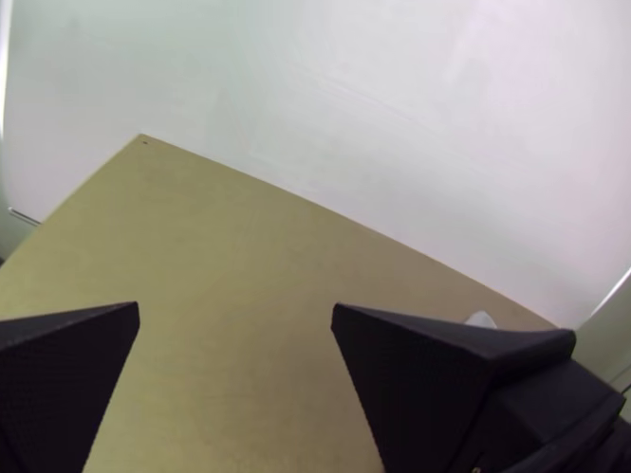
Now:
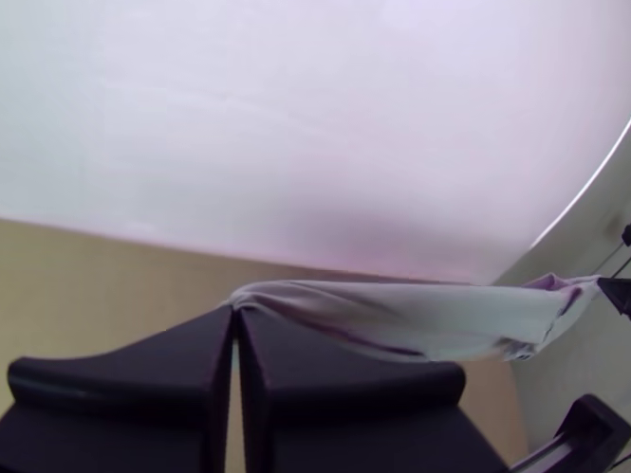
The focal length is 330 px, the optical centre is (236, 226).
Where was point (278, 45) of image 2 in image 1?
[438, 58]
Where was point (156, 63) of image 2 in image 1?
[360, 51]
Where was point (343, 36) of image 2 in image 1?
[477, 60]
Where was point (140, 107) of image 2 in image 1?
[342, 80]
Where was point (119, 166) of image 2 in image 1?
[312, 124]
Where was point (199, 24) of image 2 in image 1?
[392, 32]
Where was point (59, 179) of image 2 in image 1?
[257, 124]
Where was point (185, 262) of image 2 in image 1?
[341, 223]
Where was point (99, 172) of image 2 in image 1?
[294, 125]
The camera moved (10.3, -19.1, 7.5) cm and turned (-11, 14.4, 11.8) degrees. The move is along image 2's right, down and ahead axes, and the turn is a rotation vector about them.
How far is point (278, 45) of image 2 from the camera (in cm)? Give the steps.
In image 1: (438, 58)
Lens distortion: too large to triangulate
Depth ≈ 30.4 cm
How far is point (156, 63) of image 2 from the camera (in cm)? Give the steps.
In image 1: (360, 51)
Lens distortion: too large to triangulate
Depth ≈ 30.5 cm
